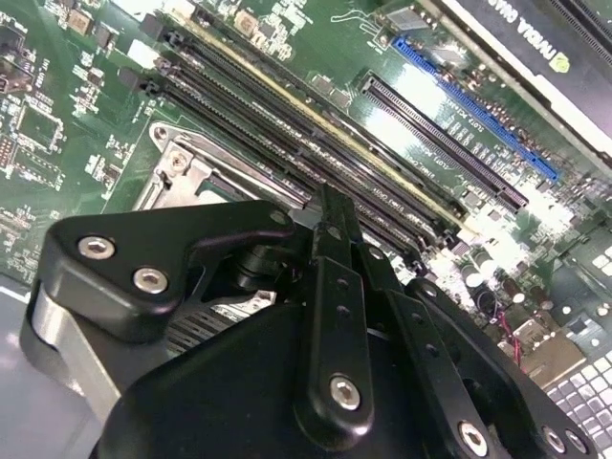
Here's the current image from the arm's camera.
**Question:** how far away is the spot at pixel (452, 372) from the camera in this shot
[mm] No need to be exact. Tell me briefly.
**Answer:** Depth: 80 mm.

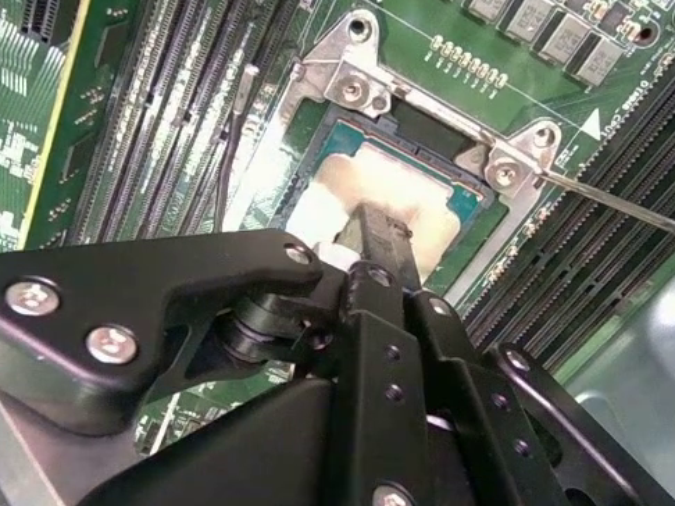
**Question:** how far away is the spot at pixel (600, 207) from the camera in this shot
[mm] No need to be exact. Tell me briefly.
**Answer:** Depth: 157 mm.

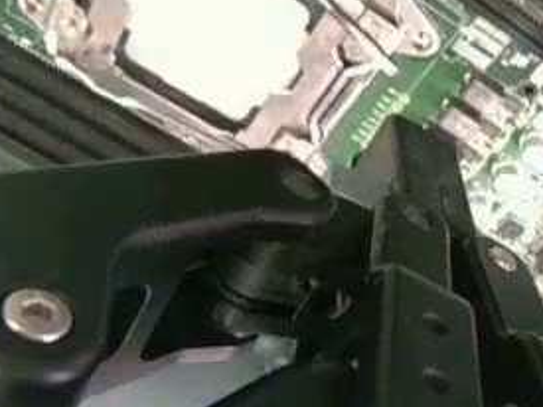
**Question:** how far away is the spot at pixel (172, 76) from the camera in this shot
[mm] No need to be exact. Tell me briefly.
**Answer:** Depth: 225 mm.

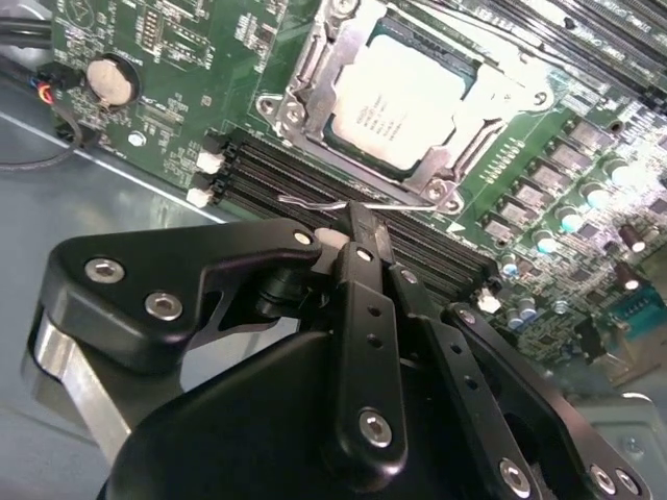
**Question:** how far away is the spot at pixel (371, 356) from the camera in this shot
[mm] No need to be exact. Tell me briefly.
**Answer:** Depth: 77 mm.

